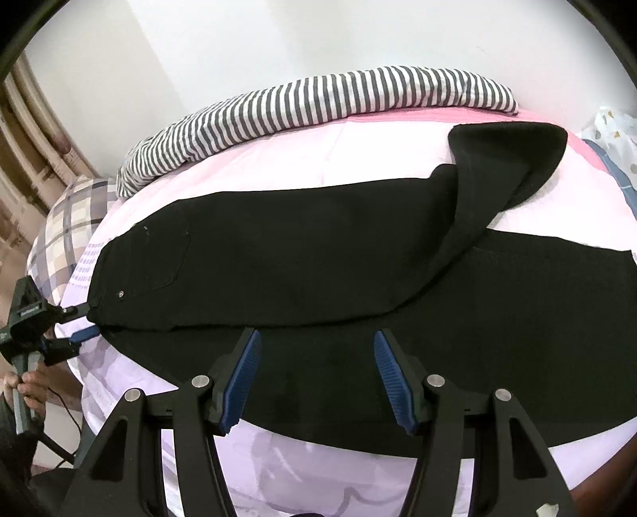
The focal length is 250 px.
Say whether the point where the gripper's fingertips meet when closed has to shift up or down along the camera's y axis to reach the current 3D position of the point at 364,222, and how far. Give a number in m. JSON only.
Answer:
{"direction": "up", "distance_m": 0.078}

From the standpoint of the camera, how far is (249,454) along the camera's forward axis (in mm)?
143

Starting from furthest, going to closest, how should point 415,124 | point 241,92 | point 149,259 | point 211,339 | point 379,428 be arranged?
point 241,92
point 415,124
point 149,259
point 211,339
point 379,428

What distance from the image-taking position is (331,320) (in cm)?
17.8

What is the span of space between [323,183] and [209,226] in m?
0.14

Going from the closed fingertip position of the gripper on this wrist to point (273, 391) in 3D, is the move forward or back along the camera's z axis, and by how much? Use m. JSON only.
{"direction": "forward", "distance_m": 0.033}

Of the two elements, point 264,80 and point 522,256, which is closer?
point 522,256

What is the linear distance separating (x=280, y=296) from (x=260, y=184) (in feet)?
0.65

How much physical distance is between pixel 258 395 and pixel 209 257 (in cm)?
15.0

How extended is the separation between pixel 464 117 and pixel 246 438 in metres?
0.53

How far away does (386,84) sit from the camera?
1.079 ft

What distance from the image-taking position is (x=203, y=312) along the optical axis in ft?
0.71

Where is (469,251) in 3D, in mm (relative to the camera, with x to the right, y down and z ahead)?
(124, -14, 170)

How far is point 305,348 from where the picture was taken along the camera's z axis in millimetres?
173

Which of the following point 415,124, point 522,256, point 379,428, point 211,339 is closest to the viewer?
point 379,428

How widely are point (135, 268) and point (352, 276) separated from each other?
28.5 centimetres

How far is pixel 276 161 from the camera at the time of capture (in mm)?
356

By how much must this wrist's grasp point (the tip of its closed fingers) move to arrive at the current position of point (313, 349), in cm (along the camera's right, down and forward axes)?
(-0.3, 2.2, 4.2)

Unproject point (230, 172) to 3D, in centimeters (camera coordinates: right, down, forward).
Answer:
(-14.9, -16.9, 38.5)

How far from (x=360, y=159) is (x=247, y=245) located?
18.9cm

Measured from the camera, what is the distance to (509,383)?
11.2cm

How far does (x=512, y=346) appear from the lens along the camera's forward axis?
0.12 metres

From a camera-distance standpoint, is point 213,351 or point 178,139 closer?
point 213,351

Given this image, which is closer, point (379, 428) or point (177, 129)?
point (379, 428)

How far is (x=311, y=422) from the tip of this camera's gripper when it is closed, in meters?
0.07

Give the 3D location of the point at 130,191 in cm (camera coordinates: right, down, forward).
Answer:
(-51.9, -21.6, 51.6)

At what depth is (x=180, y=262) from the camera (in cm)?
25.2
